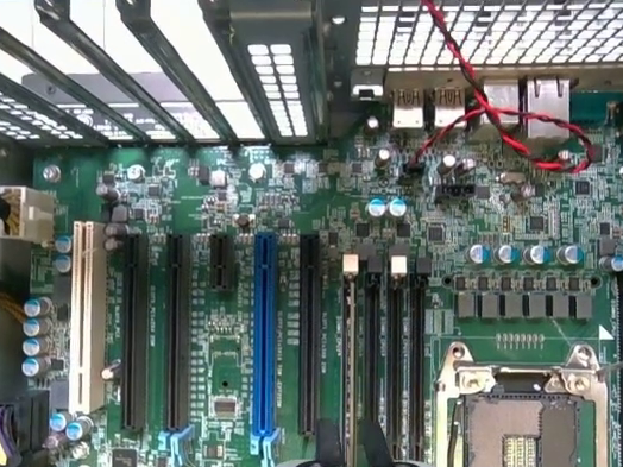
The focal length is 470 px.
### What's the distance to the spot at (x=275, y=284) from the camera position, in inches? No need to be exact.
8in

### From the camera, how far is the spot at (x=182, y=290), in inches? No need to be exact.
9in

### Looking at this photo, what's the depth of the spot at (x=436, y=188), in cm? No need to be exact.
21cm

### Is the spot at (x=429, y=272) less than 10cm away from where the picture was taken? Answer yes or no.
no

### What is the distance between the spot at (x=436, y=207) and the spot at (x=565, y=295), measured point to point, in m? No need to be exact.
0.07m

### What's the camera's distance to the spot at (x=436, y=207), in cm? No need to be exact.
22cm

